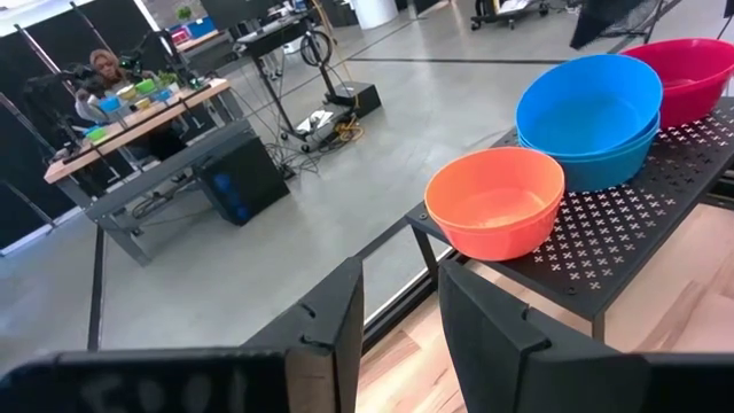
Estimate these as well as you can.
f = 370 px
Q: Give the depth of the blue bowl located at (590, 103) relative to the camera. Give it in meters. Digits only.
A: 0.389
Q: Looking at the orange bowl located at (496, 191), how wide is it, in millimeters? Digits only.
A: 111
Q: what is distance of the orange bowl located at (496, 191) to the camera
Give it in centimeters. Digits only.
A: 38.0
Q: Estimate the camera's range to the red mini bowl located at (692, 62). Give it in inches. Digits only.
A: 16.0
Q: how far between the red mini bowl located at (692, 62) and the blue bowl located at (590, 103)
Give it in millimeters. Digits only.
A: 136
